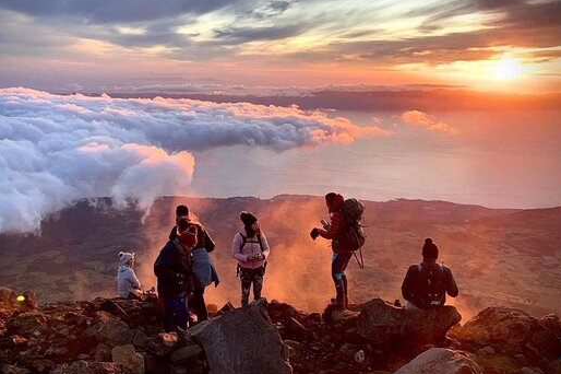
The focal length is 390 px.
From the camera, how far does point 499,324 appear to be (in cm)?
985

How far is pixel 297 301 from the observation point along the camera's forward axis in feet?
255

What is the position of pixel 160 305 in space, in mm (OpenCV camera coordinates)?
(-2481, 2475, 8004)

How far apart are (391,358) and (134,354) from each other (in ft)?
18.0

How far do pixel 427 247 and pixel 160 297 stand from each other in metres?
5.64

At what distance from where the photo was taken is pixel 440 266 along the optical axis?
8.71 metres

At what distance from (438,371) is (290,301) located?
74510mm

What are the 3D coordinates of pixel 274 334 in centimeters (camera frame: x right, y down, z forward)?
(-10, 233, 620)

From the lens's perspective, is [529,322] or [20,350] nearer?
[20,350]

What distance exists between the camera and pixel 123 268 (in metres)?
11.2

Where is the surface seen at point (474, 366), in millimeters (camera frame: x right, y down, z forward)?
(2658, 2492, 5580)

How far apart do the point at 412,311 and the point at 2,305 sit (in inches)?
503

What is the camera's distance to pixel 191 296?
862cm

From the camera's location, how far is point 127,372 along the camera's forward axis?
5310mm

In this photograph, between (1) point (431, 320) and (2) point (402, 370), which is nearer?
(2) point (402, 370)

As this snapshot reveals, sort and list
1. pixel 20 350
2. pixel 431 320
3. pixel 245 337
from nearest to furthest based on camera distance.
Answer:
pixel 245 337, pixel 20 350, pixel 431 320

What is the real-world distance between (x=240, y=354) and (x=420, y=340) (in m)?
4.73

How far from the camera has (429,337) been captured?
8.83 m

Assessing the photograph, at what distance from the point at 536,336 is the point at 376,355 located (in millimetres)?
4115

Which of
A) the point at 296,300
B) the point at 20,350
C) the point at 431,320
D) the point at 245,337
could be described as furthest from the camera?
the point at 296,300

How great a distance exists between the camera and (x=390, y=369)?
26.7 ft

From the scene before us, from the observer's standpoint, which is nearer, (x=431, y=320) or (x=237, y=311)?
(x=237, y=311)

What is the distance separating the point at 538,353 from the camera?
921 centimetres
